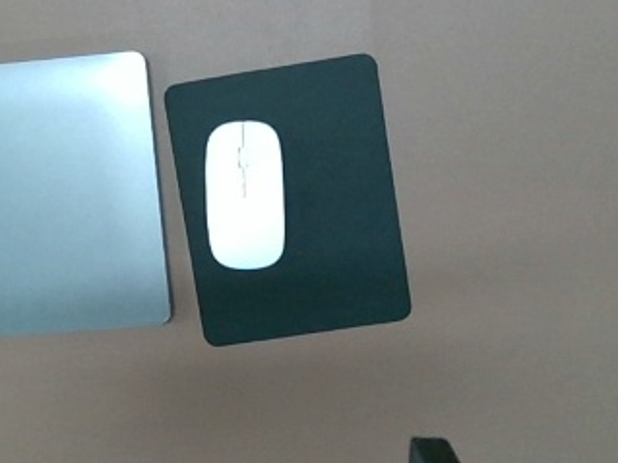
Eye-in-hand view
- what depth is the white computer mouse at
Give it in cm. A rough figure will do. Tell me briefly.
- Looks like 57 cm.
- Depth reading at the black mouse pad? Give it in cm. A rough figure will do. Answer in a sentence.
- It's roughly 58 cm from the lens.
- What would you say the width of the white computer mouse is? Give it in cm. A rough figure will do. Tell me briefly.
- Roughly 6 cm.
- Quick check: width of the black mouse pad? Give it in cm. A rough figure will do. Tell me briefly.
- Best guess: 16 cm.
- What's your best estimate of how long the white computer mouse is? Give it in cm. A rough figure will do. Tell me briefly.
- Probably 11 cm.
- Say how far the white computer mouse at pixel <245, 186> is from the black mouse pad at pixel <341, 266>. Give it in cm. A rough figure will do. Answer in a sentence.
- That's roughly 10 cm.
